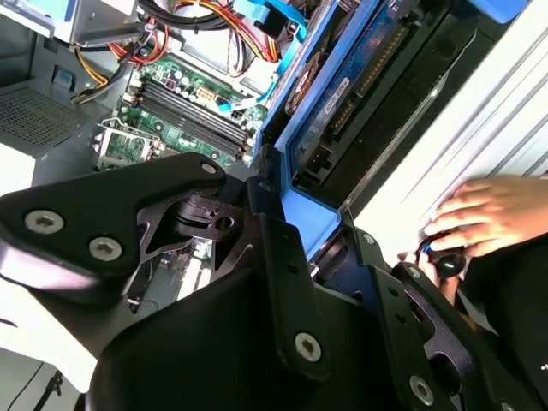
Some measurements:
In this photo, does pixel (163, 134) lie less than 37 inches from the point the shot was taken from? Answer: yes
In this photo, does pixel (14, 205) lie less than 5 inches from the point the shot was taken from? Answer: yes
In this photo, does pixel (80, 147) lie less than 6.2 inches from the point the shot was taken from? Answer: no
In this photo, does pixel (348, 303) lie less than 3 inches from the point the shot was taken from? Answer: no
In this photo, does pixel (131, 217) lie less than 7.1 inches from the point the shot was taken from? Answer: yes
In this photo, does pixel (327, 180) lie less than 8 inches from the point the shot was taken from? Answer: yes
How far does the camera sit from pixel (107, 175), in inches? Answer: 3.3 inches
